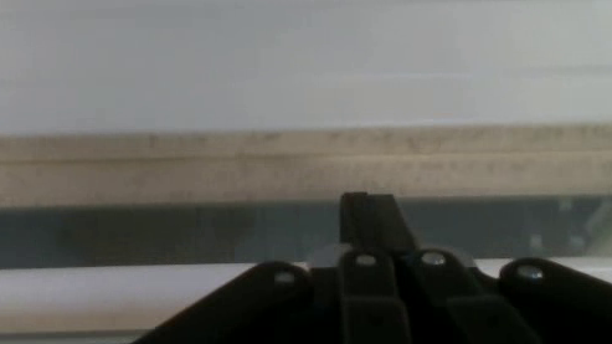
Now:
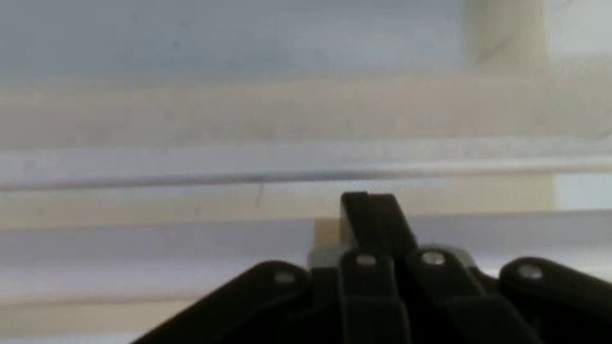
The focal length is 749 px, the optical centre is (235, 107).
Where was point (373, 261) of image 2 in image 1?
on the gripper
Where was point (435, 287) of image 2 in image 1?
on the gripper
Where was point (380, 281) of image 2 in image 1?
on the gripper
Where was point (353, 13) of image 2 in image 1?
out of view
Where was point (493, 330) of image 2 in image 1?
on the gripper
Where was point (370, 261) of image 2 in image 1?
on the gripper
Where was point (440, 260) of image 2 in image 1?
on the gripper
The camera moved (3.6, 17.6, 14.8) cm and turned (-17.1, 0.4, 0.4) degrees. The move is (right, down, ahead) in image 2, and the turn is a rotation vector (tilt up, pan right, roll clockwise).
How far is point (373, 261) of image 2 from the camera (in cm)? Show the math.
Match in image 1: it moves with the camera, so can't triangulate
Depth by eye: about 13.5 cm
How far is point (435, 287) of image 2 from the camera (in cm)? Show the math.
Match in image 1: it moves with the camera, so can't triangulate
Depth by eye: about 12.5 cm
